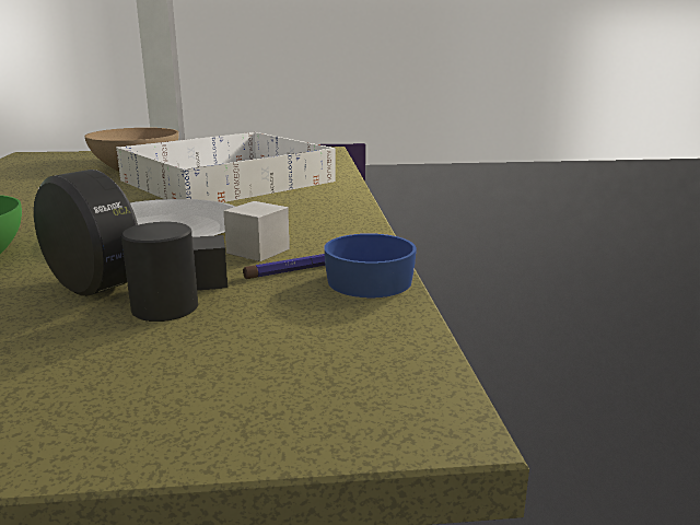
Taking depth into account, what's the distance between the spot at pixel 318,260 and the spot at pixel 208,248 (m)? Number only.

0.091

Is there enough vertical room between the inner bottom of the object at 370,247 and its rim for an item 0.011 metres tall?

Yes.

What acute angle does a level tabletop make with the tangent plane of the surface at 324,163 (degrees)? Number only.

90

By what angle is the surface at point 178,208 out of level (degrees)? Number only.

25

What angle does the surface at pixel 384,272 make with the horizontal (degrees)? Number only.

86

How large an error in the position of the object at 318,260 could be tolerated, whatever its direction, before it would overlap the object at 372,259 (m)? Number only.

0.011

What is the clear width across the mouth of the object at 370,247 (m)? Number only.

0.063

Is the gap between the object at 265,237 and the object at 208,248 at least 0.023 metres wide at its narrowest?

Yes.

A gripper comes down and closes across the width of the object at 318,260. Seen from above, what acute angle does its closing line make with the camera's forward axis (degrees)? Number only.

27

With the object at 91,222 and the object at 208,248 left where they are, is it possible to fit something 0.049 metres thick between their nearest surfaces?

No.

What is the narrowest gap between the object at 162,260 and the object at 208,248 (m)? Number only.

0.008

